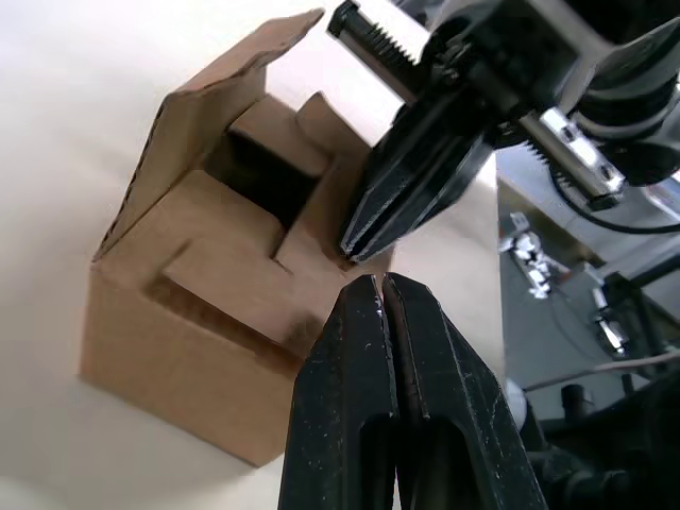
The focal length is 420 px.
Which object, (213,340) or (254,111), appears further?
(254,111)

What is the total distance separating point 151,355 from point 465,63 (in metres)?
0.127

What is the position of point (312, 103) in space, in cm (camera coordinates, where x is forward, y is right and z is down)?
(14.3, -0.9, -5.1)

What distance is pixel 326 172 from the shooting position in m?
0.131

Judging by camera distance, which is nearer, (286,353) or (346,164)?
(286,353)

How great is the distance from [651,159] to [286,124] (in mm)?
268

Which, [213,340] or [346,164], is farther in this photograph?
[346,164]

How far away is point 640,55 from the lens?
0.206m

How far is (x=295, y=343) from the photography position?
0.097 meters

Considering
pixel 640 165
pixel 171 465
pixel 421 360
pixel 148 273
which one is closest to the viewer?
pixel 421 360

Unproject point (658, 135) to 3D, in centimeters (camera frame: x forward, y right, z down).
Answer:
(26.2, 20.3, -7.5)

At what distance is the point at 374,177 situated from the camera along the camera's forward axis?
0.384ft

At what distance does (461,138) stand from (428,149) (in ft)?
0.046

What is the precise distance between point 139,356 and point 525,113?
0.134m

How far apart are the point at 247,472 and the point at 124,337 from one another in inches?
2.61

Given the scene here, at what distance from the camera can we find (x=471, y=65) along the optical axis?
13.3 cm

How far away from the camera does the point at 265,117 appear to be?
5.30 inches

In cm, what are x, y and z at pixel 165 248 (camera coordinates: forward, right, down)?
(9.6, -4.1, -0.1)

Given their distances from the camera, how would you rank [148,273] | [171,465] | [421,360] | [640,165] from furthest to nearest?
[640,165] → [171,465] → [148,273] → [421,360]

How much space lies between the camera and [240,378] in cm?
10.2

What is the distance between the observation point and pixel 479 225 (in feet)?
1.059

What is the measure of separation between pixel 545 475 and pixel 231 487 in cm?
31.9

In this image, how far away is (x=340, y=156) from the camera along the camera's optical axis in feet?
0.449
